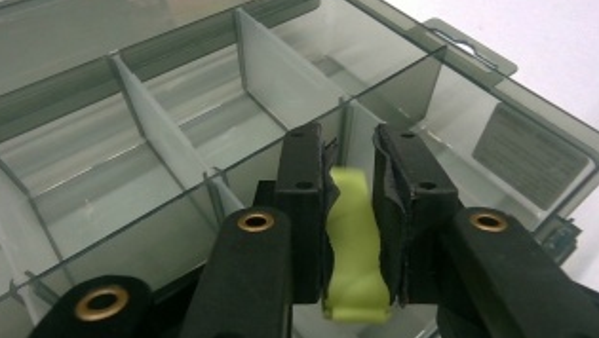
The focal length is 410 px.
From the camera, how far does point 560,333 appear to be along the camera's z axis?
0.162 feet

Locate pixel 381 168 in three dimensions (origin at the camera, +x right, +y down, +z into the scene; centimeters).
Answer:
(1.9, 0.0, 9.6)

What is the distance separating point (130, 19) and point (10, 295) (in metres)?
0.176

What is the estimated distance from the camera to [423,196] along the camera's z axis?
0.076 meters

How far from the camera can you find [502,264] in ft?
0.201

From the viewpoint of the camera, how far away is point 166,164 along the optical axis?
0.535 ft

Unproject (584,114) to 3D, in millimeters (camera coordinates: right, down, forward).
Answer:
(133, -25, 185)

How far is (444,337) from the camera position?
0.078m

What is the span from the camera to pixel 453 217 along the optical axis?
7.5cm

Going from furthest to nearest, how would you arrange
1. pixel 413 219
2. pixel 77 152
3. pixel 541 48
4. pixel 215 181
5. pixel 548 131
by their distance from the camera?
1. pixel 541 48
2. pixel 77 152
3. pixel 548 131
4. pixel 215 181
5. pixel 413 219

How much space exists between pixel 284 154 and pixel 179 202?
0.032 m

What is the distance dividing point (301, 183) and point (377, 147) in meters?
0.028

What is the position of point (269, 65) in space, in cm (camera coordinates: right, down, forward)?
(-1.1, -4.0, 16.0)

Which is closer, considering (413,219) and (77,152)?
(413,219)

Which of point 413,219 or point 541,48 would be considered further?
point 541,48

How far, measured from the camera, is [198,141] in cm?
17.1

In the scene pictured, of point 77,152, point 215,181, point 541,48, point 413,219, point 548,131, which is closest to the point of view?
point 413,219

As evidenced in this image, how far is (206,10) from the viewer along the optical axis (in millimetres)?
234

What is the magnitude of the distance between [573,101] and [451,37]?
0.079m

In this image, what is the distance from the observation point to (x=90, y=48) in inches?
8.28

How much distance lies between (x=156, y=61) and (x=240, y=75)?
0.037m

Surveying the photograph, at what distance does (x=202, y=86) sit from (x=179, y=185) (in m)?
0.051

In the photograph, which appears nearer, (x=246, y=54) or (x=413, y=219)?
(x=413, y=219)
